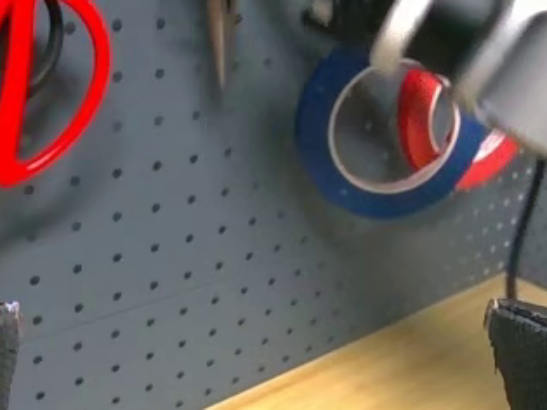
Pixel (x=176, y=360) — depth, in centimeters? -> Approximately 44.5 centimeters.
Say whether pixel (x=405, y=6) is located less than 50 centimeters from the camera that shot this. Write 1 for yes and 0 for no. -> 1
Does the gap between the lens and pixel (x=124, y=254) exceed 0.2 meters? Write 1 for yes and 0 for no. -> 1
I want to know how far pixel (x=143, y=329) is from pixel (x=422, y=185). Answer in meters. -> Looks like 0.209 meters.
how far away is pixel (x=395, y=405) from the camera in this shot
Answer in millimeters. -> Depth: 480 millimeters.
